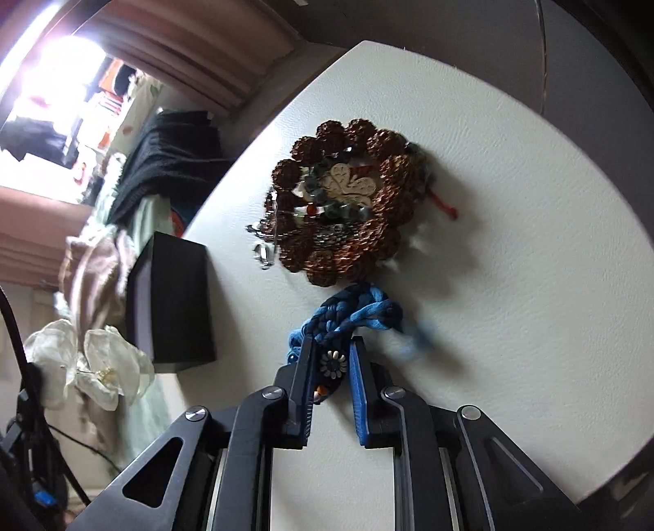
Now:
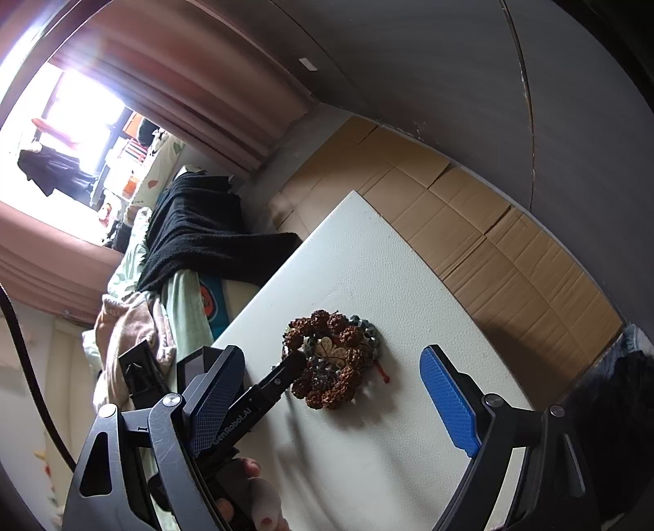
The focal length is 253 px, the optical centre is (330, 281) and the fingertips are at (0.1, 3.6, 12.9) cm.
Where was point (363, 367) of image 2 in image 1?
[412, 187]
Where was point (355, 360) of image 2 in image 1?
[400, 170]
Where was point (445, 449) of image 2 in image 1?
[580, 327]
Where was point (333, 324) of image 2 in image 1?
[355, 129]
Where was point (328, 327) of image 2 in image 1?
[345, 139]
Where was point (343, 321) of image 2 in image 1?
[370, 128]
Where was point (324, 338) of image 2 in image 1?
[336, 166]
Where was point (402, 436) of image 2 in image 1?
[496, 317]
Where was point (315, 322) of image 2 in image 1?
[323, 132]
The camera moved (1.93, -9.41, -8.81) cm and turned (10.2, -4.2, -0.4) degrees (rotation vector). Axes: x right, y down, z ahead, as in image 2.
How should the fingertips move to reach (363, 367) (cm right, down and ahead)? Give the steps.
In image 1: (412, 187)
Lens distortion: small
Corrected for the turn = (412, 187) rotated by (-10.2, 4.2, 0.4) degrees = (429, 234)
Parallax in y = 234 - 367 = -133 px
Pixels from centre = 234 - 281 = -47 px
Depth = (focal length * move down - pixels from centre * move ahead) / parallax = (253 * (-9.41) - (-47) * (-8.81)) / (-133) = (-2380.73 - 414.07) / (-133) = -2794.8 / (-133) = 21.0 cm
Right of the camera ≈ 2.9 cm
Down from the camera ≈ 7.5 cm
Offset = (right, down, depth) - fingertips = (2.9, 7.5, 21.0) - (0.1, 3.6, 12.9) = (2.8, 3.9, 8.1) cm
Between the fingers? no
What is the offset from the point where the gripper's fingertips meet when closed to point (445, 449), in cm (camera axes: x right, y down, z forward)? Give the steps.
In image 1: (580, 327)
Lens distortion: too large to triangulate
Depth ≈ 14.5 cm
Right of the camera ≈ 8.7 cm
Down from the camera ≈ 12.8 cm
Offset = (right, down, depth) - fingertips = (8.7, 12.8, 14.5) - (0.1, 3.6, 12.9) = (8.6, 9.2, 1.6) cm
Between the fingers? no
